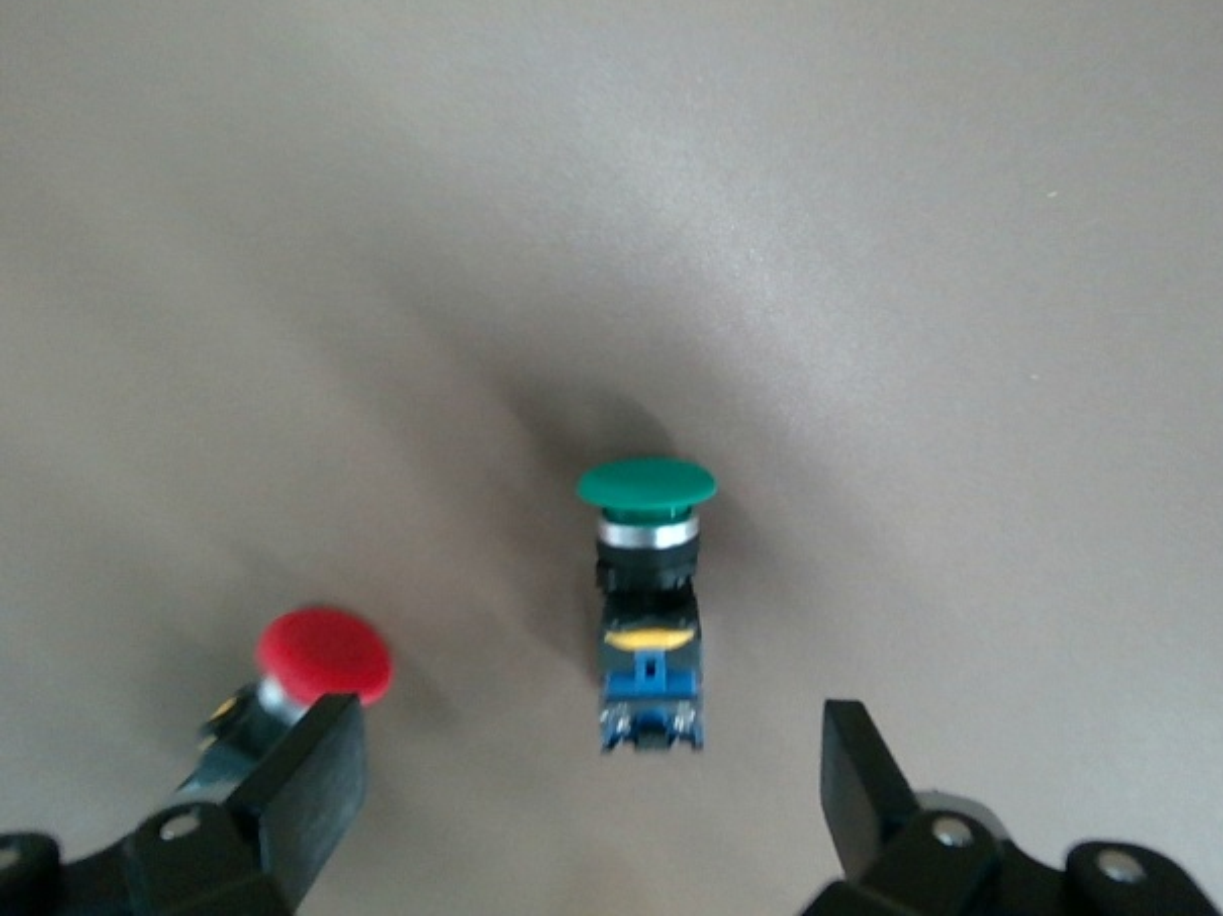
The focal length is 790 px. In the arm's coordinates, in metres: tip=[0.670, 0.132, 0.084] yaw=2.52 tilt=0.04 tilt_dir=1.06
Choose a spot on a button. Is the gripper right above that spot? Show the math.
Button: pixel (647, 603)
Where the gripper would land: (609, 628)
Offset right in the image ≈ 0.010 m
Offset up in the image ≈ 0.006 m
Image right, in the arm's axes = (cos(yaw), sin(yaw)) = (cos(2.52), sin(2.52)) = (-0.813, 0.582)
Image up, in the arm's axes = (-sin(yaw), cos(yaw)) = (-0.582, -0.813)
Move = offset right × image right + offset up × image up = 0.010 × (-0.813, 0.582) + 0.006 × (-0.582, -0.813) = (-0.012, 0.001) m
New position = tip + move = (0.670, 0.132) + (-0.012, 0.001) = (0.658, 0.133) m
Length of the move = √((-0.012)² + 0.001²) = 0.012 m
Lined up (within 0.02 m)? 0.012 < 0.02, so yes
